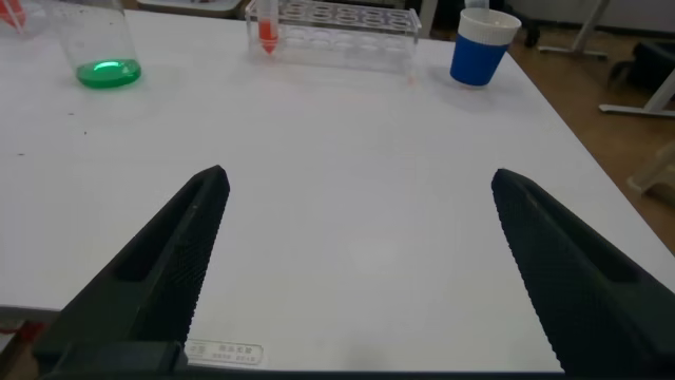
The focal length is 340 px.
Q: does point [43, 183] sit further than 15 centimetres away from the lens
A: Yes.
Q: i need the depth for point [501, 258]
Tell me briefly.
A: Roughly 28.6 centimetres from the viewpoint.
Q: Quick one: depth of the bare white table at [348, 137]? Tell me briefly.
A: The depth is 39.1 centimetres.
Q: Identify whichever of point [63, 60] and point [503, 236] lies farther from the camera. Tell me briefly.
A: That would be point [63, 60].
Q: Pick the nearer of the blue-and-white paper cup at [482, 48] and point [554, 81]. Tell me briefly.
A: Looks like the blue-and-white paper cup at [482, 48].
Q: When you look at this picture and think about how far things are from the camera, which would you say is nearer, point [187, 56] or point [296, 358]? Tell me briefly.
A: The closer one is point [296, 358].
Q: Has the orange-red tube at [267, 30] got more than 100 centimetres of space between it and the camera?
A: No.
